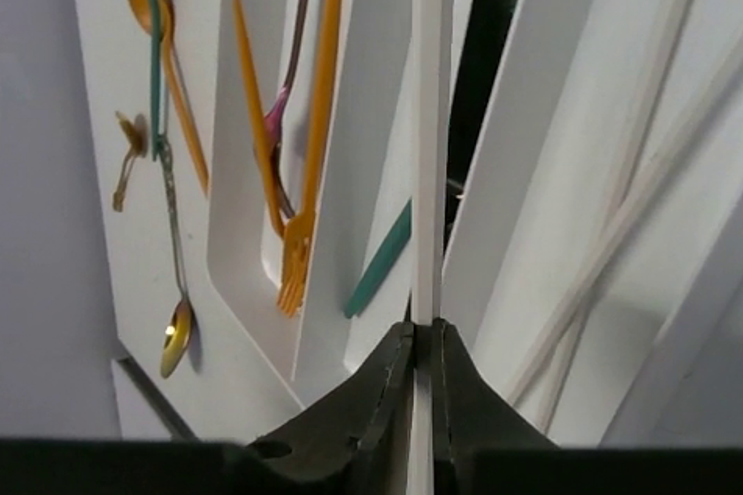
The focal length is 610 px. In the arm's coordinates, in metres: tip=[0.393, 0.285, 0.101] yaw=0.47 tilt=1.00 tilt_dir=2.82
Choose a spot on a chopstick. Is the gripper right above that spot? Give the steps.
Chopstick: at (686, 130)
Spot straight below the gripper: (610, 285)
Offset right in the image ≈ 0.022 m
Offset up in the image ≈ 0.050 m
Image right, in the arm's axes = (cos(yaw), sin(yaw)) = (cos(0.47), sin(0.47)) = (0.892, 0.453)
Image up, in the arm's axes = (-sin(yaw), cos(yaw)) = (-0.453, 0.892)
Move = offset right × image right + offset up × image up = 0.022 × (0.892, 0.453) + 0.050 × (-0.453, 0.892) = (-0.003, 0.055) m
New position = tip + move = (0.393, 0.285) + (-0.003, 0.055) = (0.390, 0.340) m
Distance to move = √((-0.003)² + 0.055²) = 0.055 m
Lined up (within 0.02 m)? 0.055 ≥ 0.02, so no
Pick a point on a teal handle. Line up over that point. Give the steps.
Teal handle: at (397, 238)
Spot straight below the gripper: (610, 285)
Offset right in the image ≈ -0.107 m
Offset up in the image ≈ 0.001 m
Image right, in the arm's axes = (cos(yaw), sin(yaw)) = (cos(0.47), sin(0.47)) = (0.892, 0.453)
Image up, in the arm's axes = (-sin(yaw), cos(yaw)) = (-0.453, 0.892)
Move = offset right × image right + offset up × image up = -0.107 × (0.892, 0.453) + 0.001 × (-0.453, 0.892) = (-0.096, -0.048) m
New position = tip + move = (0.393, 0.285) + (-0.096, -0.048) = (0.297, 0.237) m
Distance to move = √((-0.096)² + (-0.048)²) = 0.107 m
Already lined up (within 0.02 m)? 0.107 ≥ 0.02, so no
